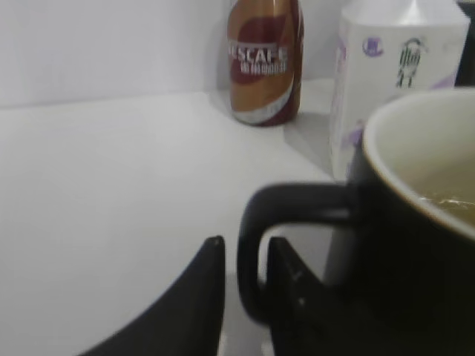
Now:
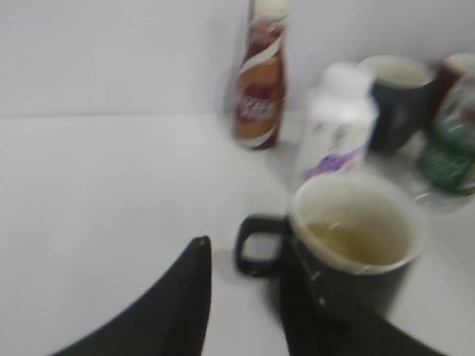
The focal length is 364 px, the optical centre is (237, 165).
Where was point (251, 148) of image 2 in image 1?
[260, 124]
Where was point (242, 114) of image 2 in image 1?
[239, 71]
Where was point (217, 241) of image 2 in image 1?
hidden
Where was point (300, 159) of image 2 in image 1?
[340, 115]
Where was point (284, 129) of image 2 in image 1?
[304, 100]
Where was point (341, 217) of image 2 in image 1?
[458, 188]
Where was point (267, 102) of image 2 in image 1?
[275, 48]
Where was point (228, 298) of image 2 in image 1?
out of view
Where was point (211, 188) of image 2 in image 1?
[202, 183]
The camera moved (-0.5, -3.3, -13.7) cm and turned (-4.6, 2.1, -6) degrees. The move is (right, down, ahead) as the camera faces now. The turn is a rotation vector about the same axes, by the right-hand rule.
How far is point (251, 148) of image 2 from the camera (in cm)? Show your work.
Match in image 1: (260, 124)
Lens distortion: small
Corrected for the turn = (260, 124) rotated by (4.6, -2.1, 6) degrees = (253, 96)
Shift in y = 96 - 148 = -52 px
Pixels from centre = 96 - 165 = -69 px
Depth = (focal length * move down - pixels from centre * move ahead) / shift = (364 * (-3.3) - (-69) * (-13.7)) / (-52) = (-1201.2 - 945.3) / (-52) = -2146.5 / (-52) = 41.3 cm
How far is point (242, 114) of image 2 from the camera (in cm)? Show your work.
Match in image 1: (239, 71)
Lens distortion: small
Corrected for the turn = (239, 71) rotated by (4.6, -2.1, 6) degrees = (237, 39)
Shift in y = 39 - 114 = -75 px
Pixels from centre = 39 - 165 = -126 px
Depth = (focal length * move down - pixels from centre * move ahead) / shift = (364 * (-3.3) - (-126) * (-13.7)) / (-75) = (-1201.2 - 1726.2) / (-75) = -2927.4 / (-75) = 39.0 cm
